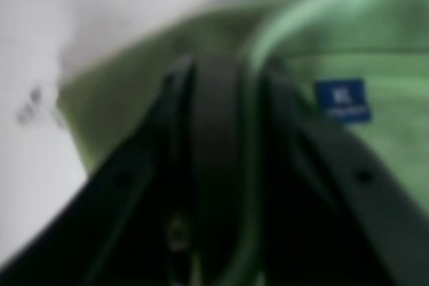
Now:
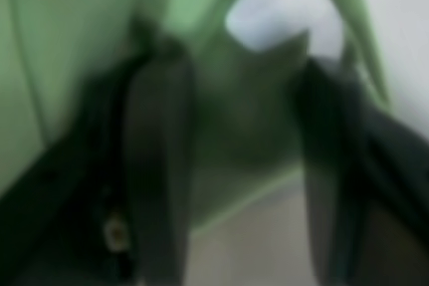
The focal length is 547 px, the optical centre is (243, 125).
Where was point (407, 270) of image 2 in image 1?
on the gripper
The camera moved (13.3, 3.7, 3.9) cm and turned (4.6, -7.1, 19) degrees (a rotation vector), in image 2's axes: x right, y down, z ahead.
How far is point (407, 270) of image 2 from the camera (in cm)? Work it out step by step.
Match in image 1: it moves with the camera, so can't triangulate
Estimated depth: about 7.5 cm
